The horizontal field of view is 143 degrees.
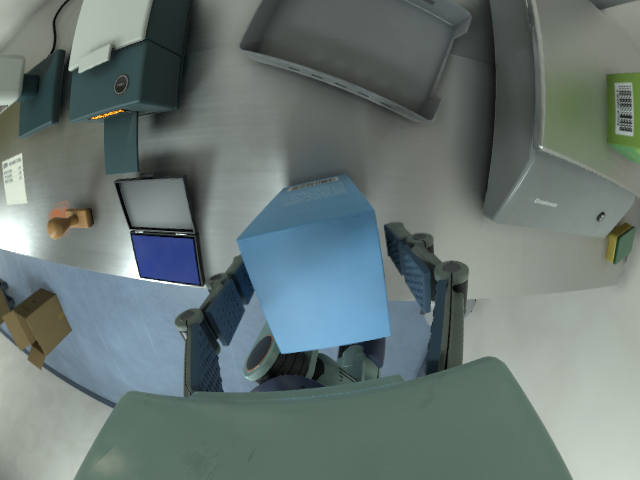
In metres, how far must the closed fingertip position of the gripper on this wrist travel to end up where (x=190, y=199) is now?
0.18

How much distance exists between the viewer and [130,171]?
0.22 meters

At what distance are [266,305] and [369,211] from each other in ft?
0.24

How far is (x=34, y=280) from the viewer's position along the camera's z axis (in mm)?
1467

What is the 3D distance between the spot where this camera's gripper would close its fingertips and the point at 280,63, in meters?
0.19

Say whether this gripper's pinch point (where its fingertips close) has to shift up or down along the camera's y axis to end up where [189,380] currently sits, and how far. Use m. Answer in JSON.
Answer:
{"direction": "down", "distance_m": 0.034}

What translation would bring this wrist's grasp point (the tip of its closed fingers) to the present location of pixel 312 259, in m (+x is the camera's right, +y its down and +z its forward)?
(-0.003, -0.006, -0.043)

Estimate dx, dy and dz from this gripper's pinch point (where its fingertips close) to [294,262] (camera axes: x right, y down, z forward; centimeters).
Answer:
(-1.2, -0.4, -4.3)

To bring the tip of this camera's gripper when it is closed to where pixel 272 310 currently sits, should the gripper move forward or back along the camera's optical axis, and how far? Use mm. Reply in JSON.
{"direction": "back", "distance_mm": 32}

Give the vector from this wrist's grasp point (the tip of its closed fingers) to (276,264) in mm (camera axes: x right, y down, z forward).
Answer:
(-21, -3, -42)

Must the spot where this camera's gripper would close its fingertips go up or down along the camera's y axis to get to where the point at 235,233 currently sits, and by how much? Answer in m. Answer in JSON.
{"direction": "up", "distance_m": 0.023}

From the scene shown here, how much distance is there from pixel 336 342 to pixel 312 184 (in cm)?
15.1

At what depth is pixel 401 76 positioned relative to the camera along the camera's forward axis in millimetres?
224

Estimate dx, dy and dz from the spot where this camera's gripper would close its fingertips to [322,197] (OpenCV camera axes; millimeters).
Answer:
(2, -44, 0)

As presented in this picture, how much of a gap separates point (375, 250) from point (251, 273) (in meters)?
0.06

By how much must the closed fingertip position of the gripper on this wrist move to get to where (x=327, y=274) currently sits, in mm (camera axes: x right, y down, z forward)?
(5, 2, -40)

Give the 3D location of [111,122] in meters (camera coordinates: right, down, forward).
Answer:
(-0.235, -0.132, 0.201)

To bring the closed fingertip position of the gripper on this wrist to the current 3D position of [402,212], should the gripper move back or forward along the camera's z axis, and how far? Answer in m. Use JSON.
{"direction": "forward", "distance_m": 0.111}

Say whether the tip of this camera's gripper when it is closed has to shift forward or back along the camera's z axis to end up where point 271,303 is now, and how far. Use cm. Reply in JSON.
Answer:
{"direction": "back", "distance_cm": 3.4}

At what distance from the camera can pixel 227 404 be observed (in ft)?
0.14
